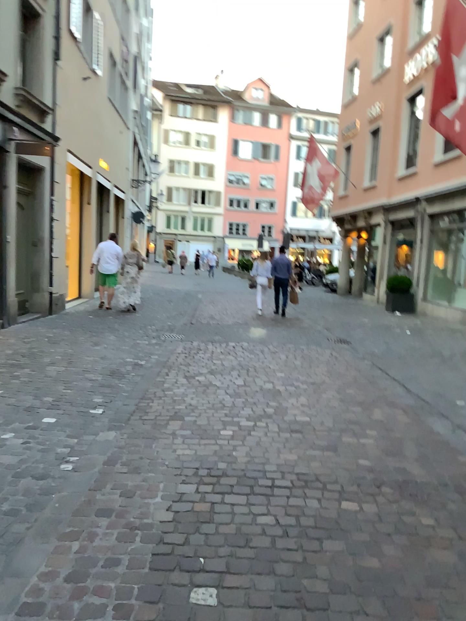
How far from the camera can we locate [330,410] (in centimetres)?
474

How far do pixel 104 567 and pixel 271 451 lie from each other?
1.64 m

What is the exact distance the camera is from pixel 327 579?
2162 mm

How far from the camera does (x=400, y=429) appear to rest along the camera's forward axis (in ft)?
14.1

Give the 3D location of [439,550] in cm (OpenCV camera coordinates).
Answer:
(99, 118, 246)

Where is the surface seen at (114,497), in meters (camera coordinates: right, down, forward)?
(-0.65, 1.07, 2.85)

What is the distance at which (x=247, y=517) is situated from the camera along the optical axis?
8.75 feet

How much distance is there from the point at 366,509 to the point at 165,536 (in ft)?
3.67

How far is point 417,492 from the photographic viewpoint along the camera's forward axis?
310cm

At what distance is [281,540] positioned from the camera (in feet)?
8.03

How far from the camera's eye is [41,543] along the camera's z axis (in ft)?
7.91

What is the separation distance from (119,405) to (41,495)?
5.51 feet

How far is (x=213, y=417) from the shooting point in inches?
171

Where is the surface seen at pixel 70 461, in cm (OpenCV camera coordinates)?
(-105, 102, 333)

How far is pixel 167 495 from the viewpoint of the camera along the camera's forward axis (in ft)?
9.46
